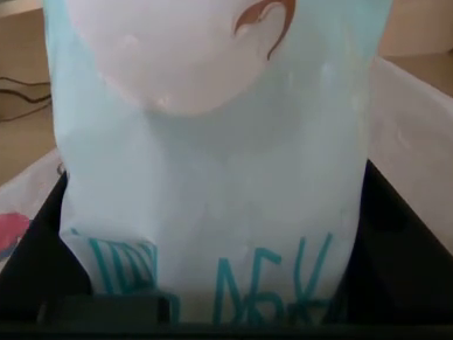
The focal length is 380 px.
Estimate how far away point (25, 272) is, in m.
0.072
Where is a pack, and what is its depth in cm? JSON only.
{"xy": [200, 154], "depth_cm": 6.3}
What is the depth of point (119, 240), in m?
0.072
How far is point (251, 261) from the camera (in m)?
0.069
